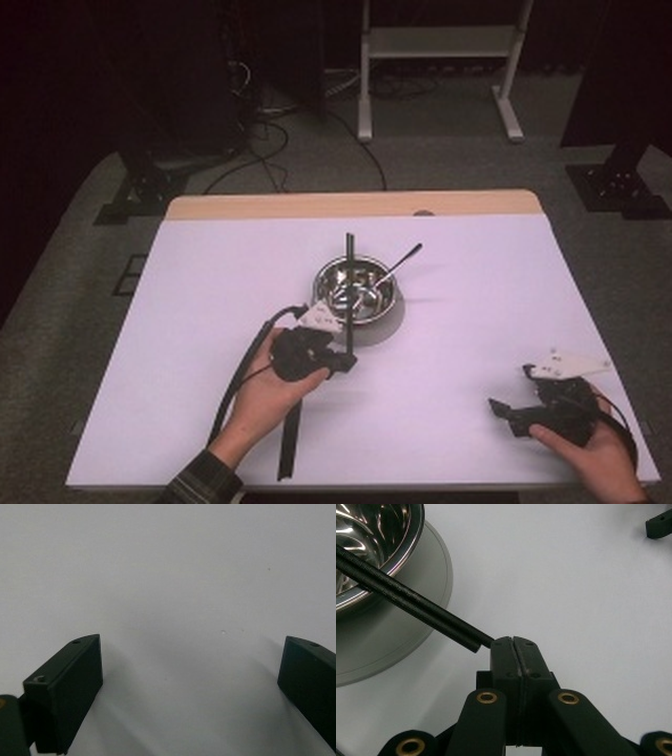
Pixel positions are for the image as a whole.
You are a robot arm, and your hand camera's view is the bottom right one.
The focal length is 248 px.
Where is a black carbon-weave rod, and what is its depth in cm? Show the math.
Location: (391, 594)
Edge pixels: (361, 588), (374, 567)
Size in the image = √((374 - 361)² + (588 - 567)²) = 25 px
Actual size ≈ 1.0 cm
Depth = focal length × actual size / size in the image = 248 × 1.0 / 25 = 9.9 cm
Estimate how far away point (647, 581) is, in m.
0.207
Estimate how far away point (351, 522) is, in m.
0.162
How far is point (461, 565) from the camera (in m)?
0.186
